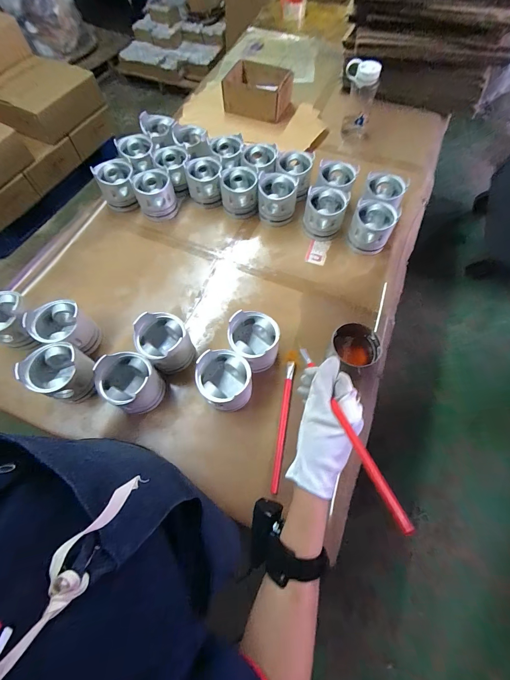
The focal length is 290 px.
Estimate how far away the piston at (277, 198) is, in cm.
83.5
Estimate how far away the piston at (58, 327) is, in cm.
65.3
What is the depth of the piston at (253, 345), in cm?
63.5
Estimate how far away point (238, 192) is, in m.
0.812
